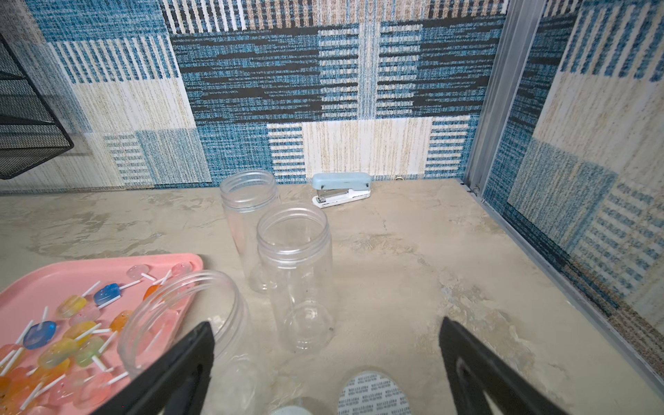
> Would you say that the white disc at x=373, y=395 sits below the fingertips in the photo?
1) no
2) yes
2
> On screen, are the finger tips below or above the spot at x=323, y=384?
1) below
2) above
2
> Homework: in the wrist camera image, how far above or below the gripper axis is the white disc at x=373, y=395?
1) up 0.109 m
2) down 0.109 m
2
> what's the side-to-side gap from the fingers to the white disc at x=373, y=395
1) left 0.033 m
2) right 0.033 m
2
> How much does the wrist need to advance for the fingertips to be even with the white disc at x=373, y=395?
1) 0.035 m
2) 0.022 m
1
